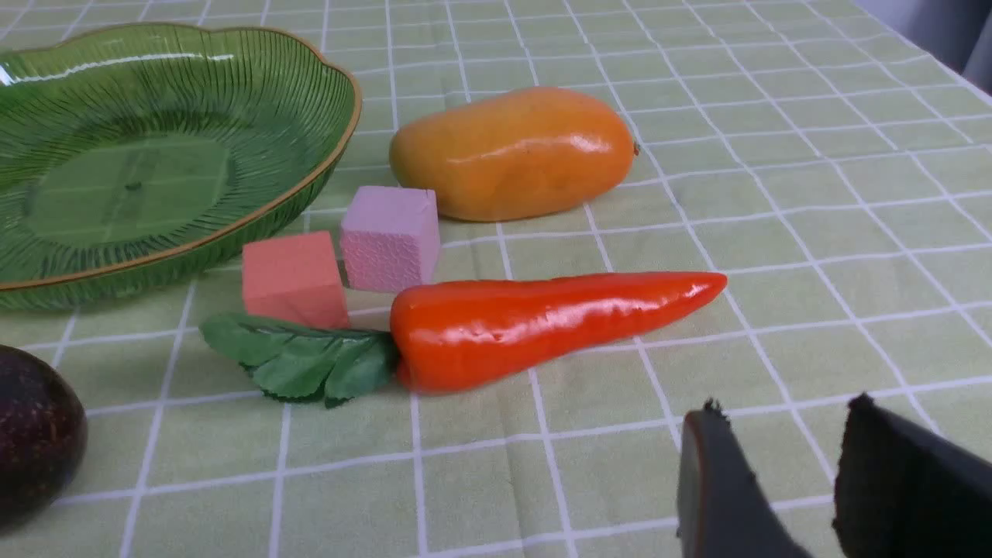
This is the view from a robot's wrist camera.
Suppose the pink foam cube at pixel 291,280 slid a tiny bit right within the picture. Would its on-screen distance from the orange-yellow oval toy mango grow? No.
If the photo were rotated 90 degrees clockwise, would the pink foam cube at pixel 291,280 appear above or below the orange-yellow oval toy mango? Above.
